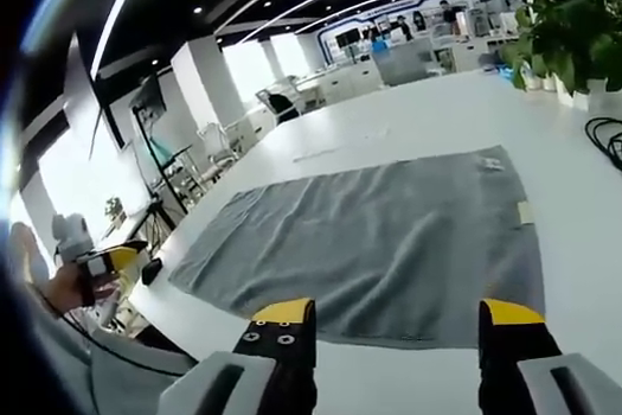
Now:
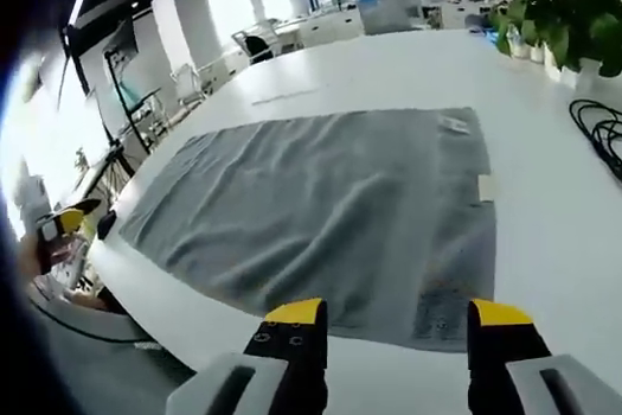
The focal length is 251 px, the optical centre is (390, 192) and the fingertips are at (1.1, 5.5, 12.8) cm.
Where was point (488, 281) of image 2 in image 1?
[538, 292]
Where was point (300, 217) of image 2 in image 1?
[368, 256]
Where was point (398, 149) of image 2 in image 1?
[446, 190]
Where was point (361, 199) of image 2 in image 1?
[423, 235]
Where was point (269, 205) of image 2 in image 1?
[330, 249]
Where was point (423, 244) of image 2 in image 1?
[478, 267]
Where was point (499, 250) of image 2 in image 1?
[544, 264]
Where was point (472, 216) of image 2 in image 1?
[516, 238]
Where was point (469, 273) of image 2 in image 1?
[520, 286]
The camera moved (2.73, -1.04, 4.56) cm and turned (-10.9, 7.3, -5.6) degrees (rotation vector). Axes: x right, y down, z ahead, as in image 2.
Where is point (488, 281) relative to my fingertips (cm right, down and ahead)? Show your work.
Match in image 1: (538, 292)
Lens distortion: too large to triangulate
Depth by eye ≈ 18.7 cm
Right of the camera ≈ 8.1 cm
Down from the camera ≈ 7.3 cm
Offset = (right, down, depth) - fingertips = (8.1, 7.3, 18.7) - (1.1, 5.5, 12.8) = (7.0, 1.8, 5.9) cm
Would the fingertips close on that exact spot? no
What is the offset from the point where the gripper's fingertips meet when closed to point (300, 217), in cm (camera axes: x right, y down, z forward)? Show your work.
Match in image 1: (368, 256)
Lens distortion: too large to triangulate
Depth by eye ≈ 26.2 cm
Right of the camera ≈ -9.9 cm
Down from the camera ≈ 2.7 cm
Offset = (right, down, depth) - fingertips = (-9.9, 2.7, 26.2) - (1.1, 5.5, 12.8) = (-11.0, -2.8, 13.4) cm
Would the fingertips close on that exact spot? no
